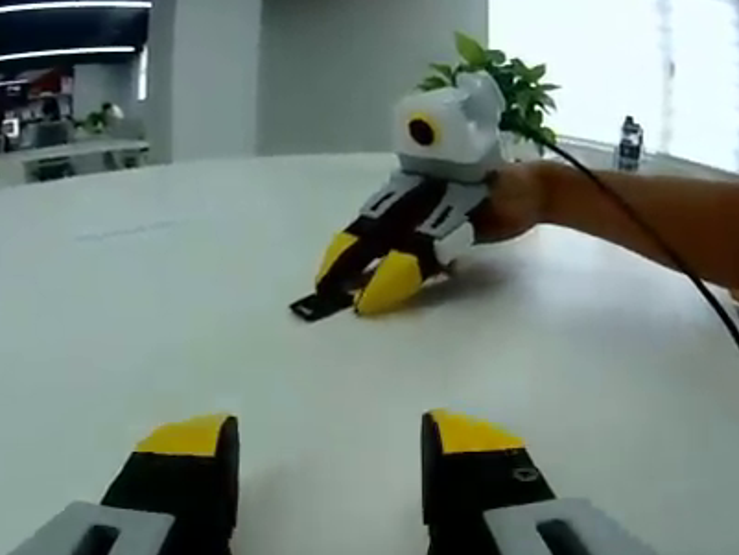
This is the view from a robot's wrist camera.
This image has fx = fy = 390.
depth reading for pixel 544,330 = 250 millimetres
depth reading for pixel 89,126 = 3515 millimetres
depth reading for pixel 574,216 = 308 millimetres
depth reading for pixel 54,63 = 3422 millimetres
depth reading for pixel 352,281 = 284 millimetres
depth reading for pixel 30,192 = 538 millimetres
